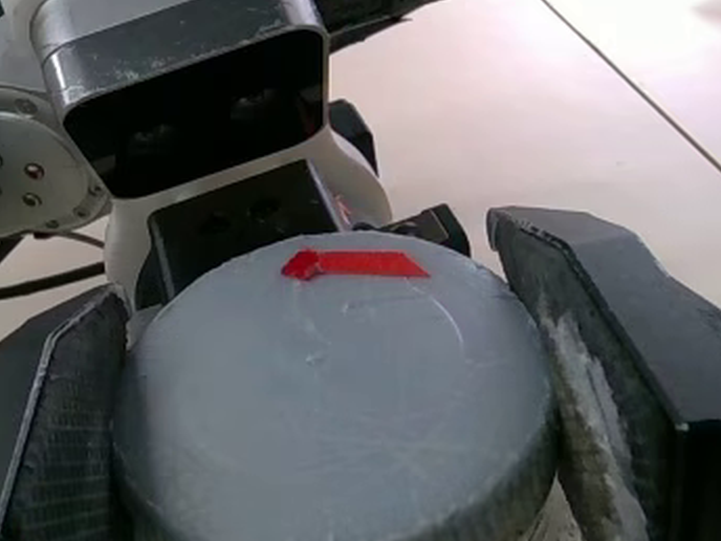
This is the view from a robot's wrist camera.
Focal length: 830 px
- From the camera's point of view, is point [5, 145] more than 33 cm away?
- no
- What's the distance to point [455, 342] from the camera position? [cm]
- 8.8 cm
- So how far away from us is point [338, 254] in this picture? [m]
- 0.103 m
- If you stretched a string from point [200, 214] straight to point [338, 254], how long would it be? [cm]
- 5.7 cm
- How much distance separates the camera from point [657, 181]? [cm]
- 39.3 cm
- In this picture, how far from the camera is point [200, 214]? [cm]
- 15.2 cm
